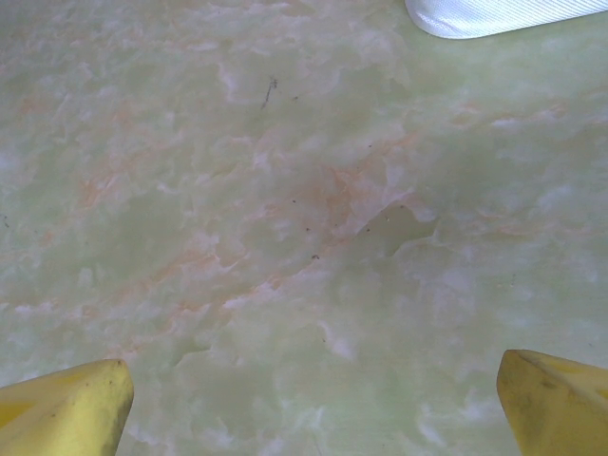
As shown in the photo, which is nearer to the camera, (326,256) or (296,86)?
(326,256)

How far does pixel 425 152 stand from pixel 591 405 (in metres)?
0.192

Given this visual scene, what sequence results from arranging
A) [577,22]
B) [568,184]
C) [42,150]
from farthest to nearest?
[42,150], [577,22], [568,184]

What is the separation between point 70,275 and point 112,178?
82mm

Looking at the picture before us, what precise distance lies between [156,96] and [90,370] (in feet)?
0.925

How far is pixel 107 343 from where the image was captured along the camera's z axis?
255mm

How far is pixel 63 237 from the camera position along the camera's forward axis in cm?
29.3

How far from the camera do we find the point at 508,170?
0.220 m

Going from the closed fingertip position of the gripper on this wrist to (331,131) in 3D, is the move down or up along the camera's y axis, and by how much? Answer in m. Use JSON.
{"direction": "up", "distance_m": 0.104}

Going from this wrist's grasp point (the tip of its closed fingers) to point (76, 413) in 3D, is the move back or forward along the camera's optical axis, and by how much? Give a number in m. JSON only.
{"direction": "back", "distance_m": 0.019}

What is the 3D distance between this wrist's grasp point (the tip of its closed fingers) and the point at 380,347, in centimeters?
12.8

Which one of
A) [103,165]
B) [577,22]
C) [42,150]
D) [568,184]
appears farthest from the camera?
[42,150]

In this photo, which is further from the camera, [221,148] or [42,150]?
[42,150]

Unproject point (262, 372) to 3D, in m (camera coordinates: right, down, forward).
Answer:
(-0.027, 0.087, 0.223)

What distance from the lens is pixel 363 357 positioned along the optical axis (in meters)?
0.211

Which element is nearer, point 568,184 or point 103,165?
point 568,184

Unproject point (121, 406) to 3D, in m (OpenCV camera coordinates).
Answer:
(-0.046, 0.044, 0.090)

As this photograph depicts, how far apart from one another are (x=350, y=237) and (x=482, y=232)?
3.04 inches

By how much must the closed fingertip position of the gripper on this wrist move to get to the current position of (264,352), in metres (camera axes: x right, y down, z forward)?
(-0.028, 0.040, 0.133)

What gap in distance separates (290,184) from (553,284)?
0.546ft

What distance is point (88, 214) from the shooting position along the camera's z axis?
0.962 ft

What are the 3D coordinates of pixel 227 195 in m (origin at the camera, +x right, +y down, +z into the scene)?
(-0.057, -0.024, 0.265)

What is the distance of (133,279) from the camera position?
0.869ft

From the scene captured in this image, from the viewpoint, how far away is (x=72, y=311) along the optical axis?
0.270m

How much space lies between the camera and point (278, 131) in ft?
0.885

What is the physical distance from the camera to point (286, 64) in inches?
11.25

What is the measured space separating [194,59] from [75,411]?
303 mm
